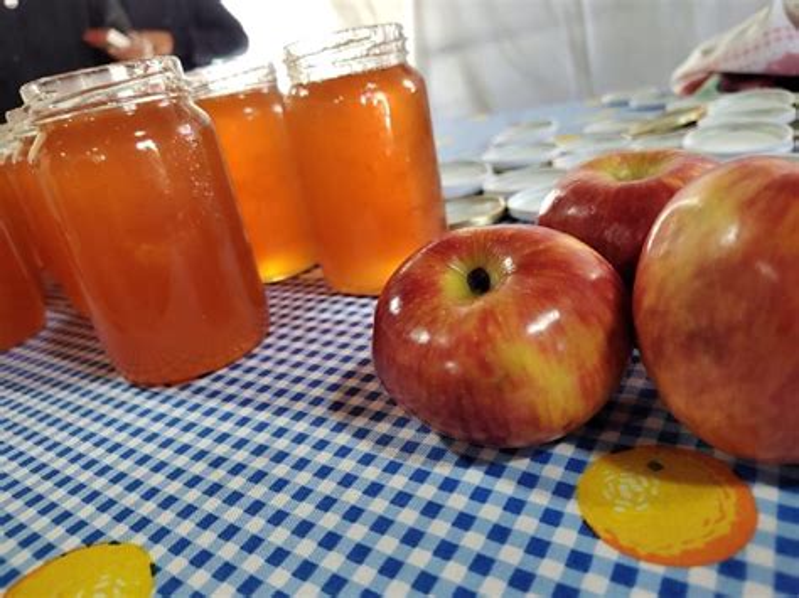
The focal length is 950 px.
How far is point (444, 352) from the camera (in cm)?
31.2
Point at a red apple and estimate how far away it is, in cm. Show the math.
Location: (501, 334)
Edge pixels: (373, 344), (629, 327)
Apparent span = sqrt((629 - 373)^2 + (344 - 327)^2) = 257 px
Actual span ≈ 8.5 cm
Depth = focal length * actual span / apparent span = 950 * 8.5 / 257 = 31.4 cm
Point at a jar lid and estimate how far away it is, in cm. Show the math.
Location: (740, 138)
Edge pixels: (683, 142), (793, 137)
Apparent span = sqrt((793 - 683)^2 + (142 - 137)^2) = 110 px
Actual span ≈ 6.0 cm
Depth = focal length * actual span / apparent span = 950 * 6.0 / 110 = 51.8 cm
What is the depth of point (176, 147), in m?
0.394
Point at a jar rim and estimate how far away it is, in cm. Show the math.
Location: (103, 88)
Edge pixels: (26, 101), (182, 73)
Apparent span = sqrt((182 - 26)^2 + (101 - 73)^2) = 158 px
Actual span ≈ 6.5 cm
Depth = focal length * actual span / apparent span = 950 * 6.5 / 158 = 39.1 cm
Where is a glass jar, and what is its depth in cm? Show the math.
Location: (149, 219)
Edge pixels: (91, 71), (206, 371)
Apparent span = sqrt((206 - 91)^2 + (371 - 71)^2) = 321 px
Actual span ≈ 13.4 cm
Depth = focal length * actual span / apparent span = 950 * 13.4 / 321 = 39.7 cm
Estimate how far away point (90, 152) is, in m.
0.381
